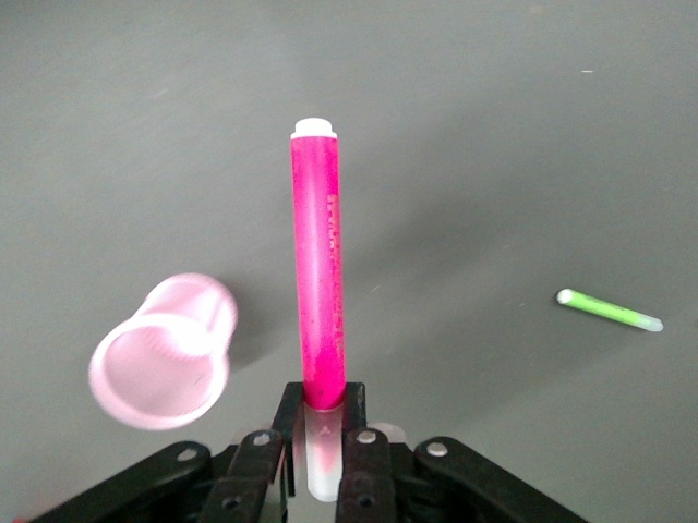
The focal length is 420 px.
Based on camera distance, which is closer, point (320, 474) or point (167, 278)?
point (320, 474)

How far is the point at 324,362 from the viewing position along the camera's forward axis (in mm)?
143

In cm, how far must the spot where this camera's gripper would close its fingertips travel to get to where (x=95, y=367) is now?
21.3

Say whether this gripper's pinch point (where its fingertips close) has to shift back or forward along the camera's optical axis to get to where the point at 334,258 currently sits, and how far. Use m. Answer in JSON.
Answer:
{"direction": "back", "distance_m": 0.026}

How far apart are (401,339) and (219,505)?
0.358m

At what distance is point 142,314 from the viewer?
29.9cm

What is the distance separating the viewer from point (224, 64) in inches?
13.14

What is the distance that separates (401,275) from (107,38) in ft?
1.018

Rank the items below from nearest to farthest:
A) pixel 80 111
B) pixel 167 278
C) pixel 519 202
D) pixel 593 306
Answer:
pixel 80 111, pixel 167 278, pixel 519 202, pixel 593 306

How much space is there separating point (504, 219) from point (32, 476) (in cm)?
53.3

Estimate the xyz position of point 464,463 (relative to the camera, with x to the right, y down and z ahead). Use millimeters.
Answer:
(28, 49, 104)

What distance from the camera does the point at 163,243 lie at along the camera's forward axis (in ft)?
1.210

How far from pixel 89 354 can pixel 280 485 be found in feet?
1.177

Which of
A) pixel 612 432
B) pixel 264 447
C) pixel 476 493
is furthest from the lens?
pixel 612 432

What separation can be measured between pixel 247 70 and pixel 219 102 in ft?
0.112

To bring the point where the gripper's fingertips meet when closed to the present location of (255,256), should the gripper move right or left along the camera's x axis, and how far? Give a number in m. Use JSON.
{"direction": "left", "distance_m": 0.078}

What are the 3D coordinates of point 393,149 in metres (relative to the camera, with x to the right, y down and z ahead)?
(0.036, -0.103, 0.375)

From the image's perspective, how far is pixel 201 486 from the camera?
10.7 cm

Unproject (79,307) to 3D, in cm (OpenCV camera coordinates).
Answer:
(-24.4, 3.7, 37.5)

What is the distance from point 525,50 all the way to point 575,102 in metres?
0.070

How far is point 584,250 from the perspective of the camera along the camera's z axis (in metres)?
0.435

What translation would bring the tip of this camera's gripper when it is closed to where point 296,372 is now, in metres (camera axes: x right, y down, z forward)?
(-0.047, 0.045, 0.263)

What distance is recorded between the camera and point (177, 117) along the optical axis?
34.0cm

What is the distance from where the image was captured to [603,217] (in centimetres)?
42.7

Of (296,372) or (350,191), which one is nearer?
(350,191)

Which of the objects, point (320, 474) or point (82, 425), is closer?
point (320, 474)

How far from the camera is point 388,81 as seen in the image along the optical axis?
357 millimetres
